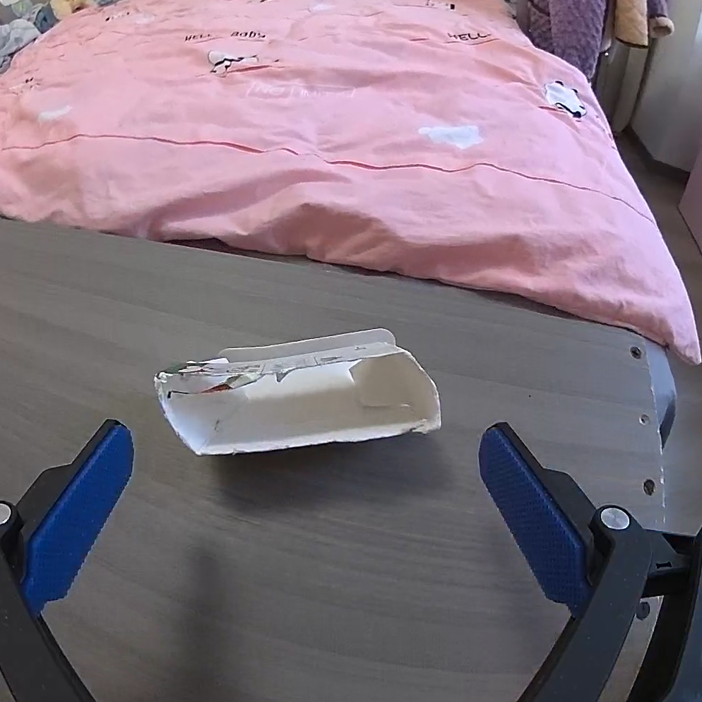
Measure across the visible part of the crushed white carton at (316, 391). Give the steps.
Physical size ~ 8.3 cm
Endpoints: (163, 412), (429, 377)
Size in pixels = sqrt((429 - 163)**2 + (412 - 377)**2) = 268 px
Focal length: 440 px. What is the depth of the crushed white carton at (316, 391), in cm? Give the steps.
Distance from the camera = focal length * physical size / size in pixels = 440 * 8.3 / 268 = 13.6 cm
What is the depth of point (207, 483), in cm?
14.8
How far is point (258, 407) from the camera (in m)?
0.128
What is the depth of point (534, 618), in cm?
10.6
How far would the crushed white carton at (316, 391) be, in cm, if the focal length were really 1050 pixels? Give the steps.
Distance from the camera = focal length * physical size / size in pixels = 1050 * 8.3 / 268 = 32.5 cm
